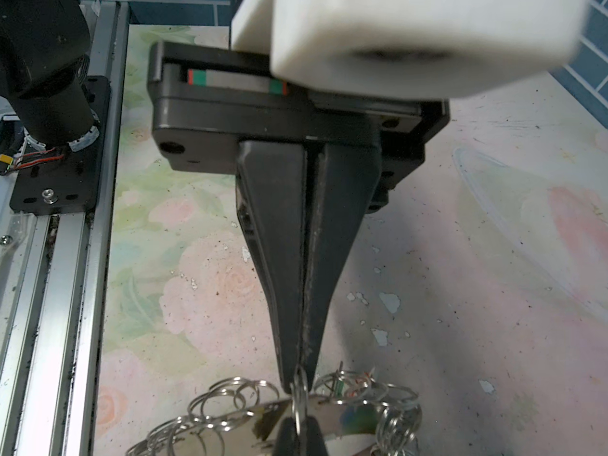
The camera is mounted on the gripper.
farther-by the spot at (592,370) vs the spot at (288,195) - 8 inches
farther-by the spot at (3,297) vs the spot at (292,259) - 6 inches
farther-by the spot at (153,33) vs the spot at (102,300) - 9 inches
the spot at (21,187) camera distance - 12 inches
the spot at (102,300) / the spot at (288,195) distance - 10 inches
